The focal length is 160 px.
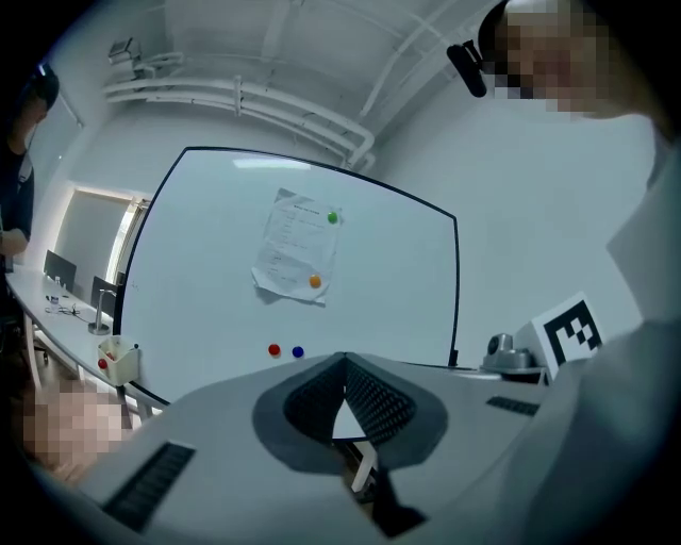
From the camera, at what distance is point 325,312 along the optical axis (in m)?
0.422

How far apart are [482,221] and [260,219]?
1.006 metres

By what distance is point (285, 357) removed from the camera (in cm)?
37.7

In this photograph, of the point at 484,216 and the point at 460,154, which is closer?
the point at 484,216

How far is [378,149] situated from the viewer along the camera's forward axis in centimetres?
183.8

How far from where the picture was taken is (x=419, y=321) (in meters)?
0.489

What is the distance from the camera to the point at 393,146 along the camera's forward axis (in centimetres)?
155.4

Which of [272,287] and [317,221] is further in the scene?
[317,221]

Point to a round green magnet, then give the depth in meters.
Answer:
[332, 218], 0.468 meters

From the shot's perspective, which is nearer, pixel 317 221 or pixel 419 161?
pixel 317 221

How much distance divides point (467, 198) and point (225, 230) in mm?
1172

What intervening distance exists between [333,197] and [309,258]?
0.714ft

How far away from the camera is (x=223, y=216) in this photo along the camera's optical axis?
390 millimetres

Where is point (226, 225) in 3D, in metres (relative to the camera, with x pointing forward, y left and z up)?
(0.389, 0.327, 0.138)

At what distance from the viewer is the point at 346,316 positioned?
435mm

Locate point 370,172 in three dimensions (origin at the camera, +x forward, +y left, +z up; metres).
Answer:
(1.748, -0.354, 1.221)

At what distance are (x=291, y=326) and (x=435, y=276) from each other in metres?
0.508

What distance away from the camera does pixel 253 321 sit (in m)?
0.373
